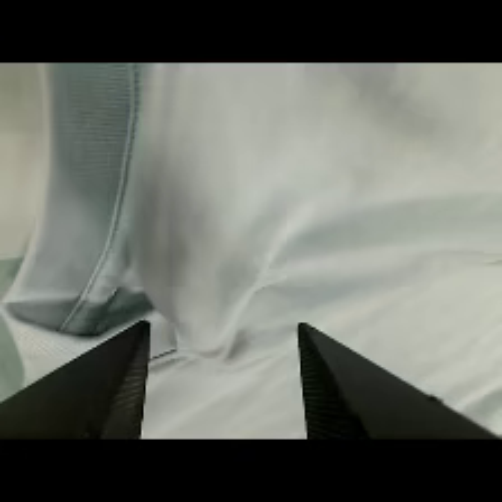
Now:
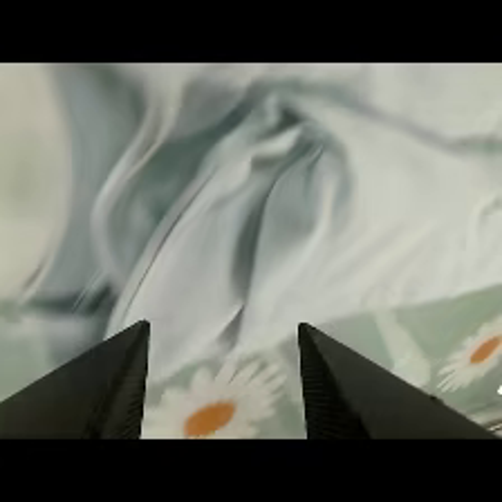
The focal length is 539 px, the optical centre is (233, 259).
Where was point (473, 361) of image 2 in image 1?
out of view
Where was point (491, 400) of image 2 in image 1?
out of view
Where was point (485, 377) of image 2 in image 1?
out of view
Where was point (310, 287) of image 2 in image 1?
[396, 257]
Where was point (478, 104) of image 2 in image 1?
out of view
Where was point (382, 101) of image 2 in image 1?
out of view
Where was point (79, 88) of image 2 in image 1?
out of view
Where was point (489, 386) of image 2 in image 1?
out of view
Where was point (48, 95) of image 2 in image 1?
out of view
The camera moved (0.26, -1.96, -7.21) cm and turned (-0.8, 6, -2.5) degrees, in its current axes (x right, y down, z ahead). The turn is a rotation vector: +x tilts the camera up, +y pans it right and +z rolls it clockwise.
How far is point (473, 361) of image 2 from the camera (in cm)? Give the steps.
Match in image 1: out of view, so can't triangulate
Depth by eye ~ 55.1 cm
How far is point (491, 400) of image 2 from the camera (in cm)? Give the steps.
Match in image 1: out of view, so can't triangulate
Depth by eye ~ 65.9 cm
